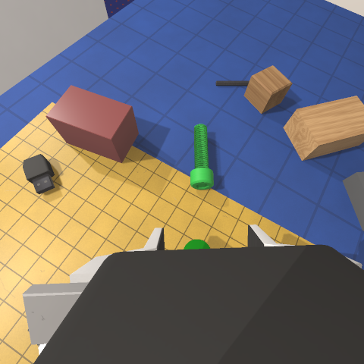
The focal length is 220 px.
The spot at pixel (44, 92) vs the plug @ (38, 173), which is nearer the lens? The plug @ (38, 173).
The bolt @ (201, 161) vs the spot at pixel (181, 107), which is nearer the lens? The bolt @ (201, 161).
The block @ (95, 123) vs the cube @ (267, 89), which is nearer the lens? The block.
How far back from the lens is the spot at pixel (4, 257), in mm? Approx. 162 mm.
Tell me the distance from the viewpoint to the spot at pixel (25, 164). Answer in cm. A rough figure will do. Approx. 18 cm.
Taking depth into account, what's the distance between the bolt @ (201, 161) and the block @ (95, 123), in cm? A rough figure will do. Approx. 8 cm.
